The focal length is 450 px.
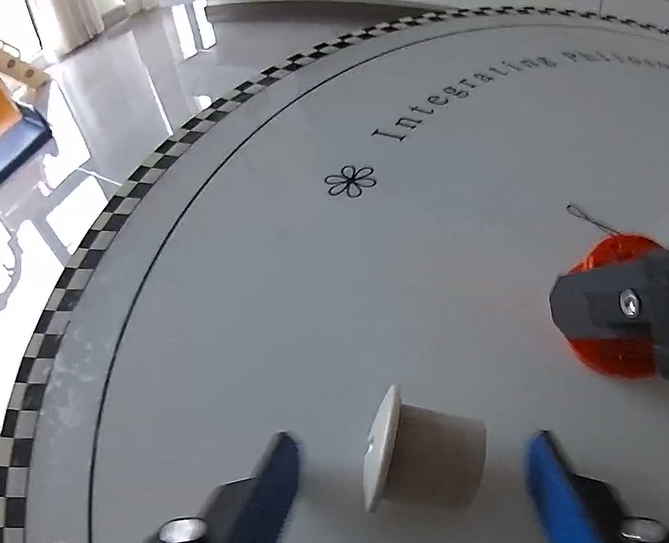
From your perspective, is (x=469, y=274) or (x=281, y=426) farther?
(x=469, y=274)

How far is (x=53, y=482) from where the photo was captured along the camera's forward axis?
0.429 ft

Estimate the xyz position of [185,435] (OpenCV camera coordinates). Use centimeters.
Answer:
(-5.1, 5.1, 13.7)

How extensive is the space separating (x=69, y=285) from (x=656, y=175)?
0.985ft

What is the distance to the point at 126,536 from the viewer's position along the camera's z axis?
0.380ft

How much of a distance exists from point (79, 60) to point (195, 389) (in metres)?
2.975

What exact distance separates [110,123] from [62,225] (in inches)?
20.84

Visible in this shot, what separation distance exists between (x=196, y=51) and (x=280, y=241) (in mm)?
1878

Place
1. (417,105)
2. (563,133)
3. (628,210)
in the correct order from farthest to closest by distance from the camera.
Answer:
(417,105) > (563,133) > (628,210)

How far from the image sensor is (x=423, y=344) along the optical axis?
146mm

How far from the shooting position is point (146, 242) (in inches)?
8.00

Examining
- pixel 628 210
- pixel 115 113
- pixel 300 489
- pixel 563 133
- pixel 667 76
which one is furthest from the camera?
pixel 115 113

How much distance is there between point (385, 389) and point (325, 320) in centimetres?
3.4

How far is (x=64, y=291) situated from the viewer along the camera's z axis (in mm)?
194

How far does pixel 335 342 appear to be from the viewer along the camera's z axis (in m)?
0.152

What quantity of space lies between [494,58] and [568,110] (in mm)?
84

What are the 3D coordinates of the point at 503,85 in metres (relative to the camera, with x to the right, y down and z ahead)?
(0.102, -0.124, 0.261)

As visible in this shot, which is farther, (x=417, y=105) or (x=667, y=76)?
(x=667, y=76)

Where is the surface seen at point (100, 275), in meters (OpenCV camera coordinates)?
(-0.112, -0.002, 0.195)

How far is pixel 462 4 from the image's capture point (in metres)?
1.133

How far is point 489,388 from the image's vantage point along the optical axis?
13.1 centimetres

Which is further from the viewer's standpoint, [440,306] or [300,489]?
[440,306]

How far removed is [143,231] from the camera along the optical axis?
0.686 ft
